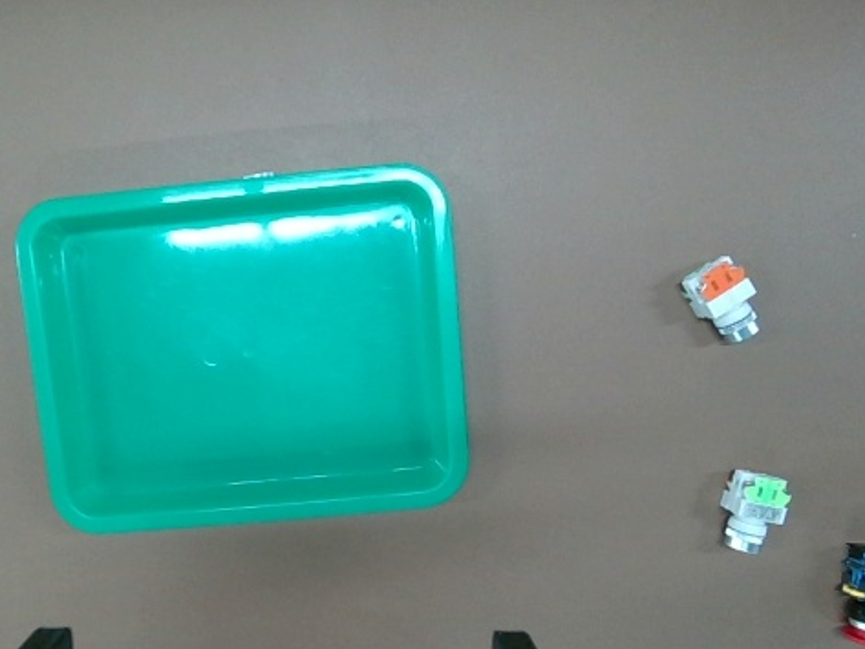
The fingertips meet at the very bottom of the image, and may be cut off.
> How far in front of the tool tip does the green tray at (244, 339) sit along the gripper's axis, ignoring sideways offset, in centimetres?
41.3
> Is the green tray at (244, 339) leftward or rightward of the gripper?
left
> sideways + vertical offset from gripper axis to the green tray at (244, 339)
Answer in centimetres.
left 5.9 and up 5.8
